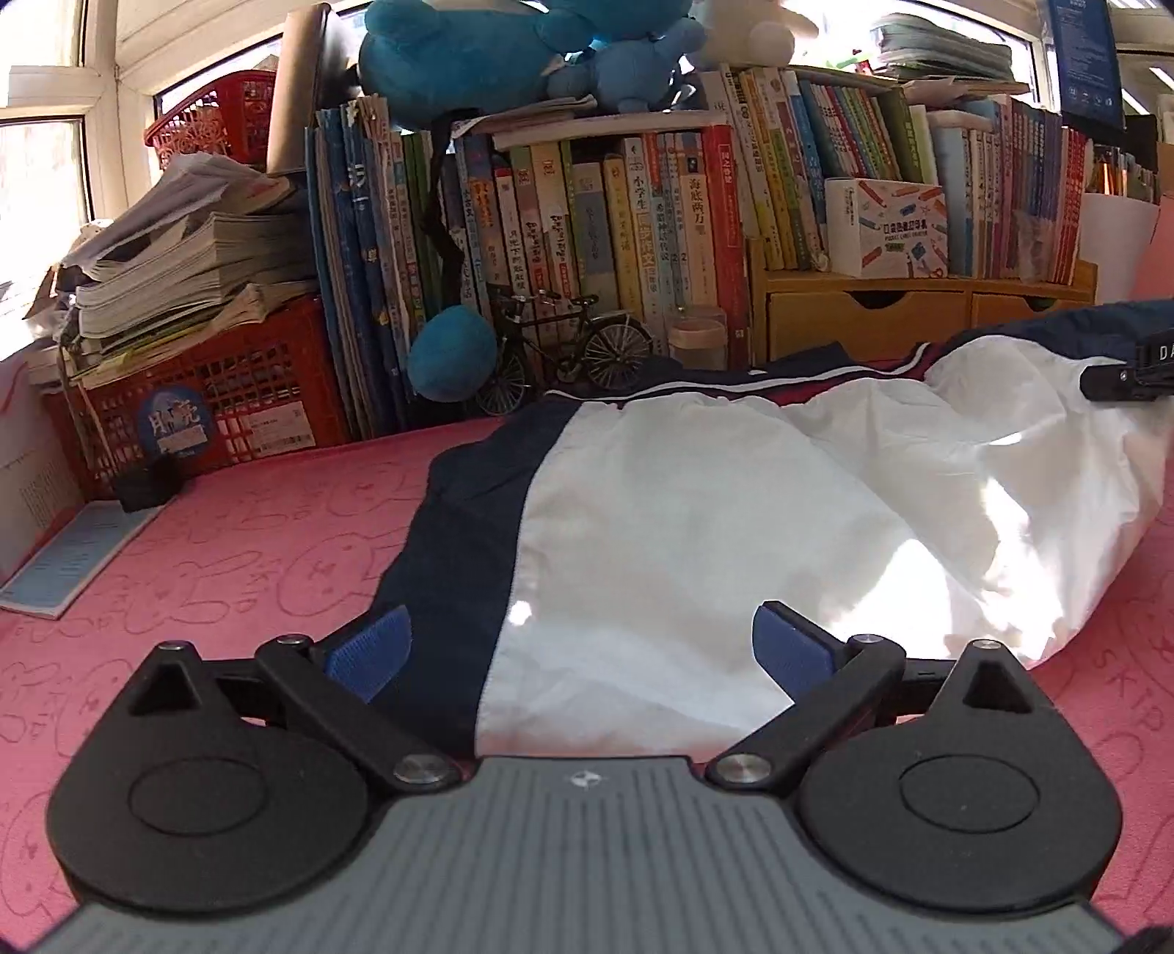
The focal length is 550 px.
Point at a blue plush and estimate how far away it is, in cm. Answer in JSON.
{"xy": [454, 349], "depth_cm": 40.2}
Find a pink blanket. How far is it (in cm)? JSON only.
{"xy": [287, 544], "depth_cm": 31.4}
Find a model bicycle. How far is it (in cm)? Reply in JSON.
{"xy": [609, 346], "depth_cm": 46.5}
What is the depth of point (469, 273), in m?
0.433
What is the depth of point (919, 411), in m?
0.300
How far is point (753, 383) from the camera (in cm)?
37.5
